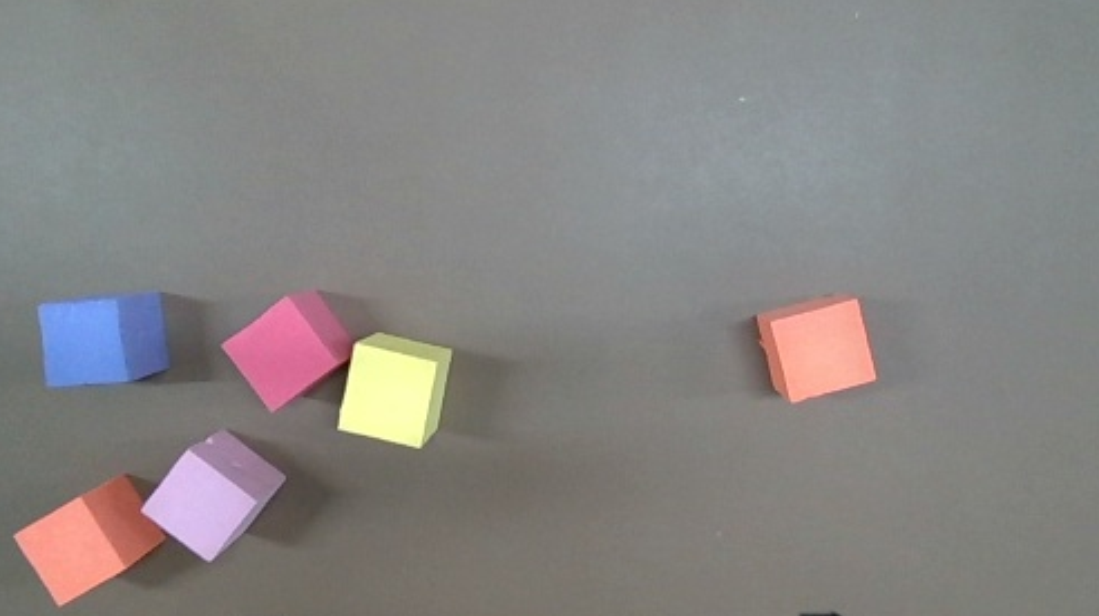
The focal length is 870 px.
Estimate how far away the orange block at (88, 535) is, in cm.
62.4
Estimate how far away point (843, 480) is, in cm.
66.0
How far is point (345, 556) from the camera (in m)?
0.675
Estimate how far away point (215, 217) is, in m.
0.648
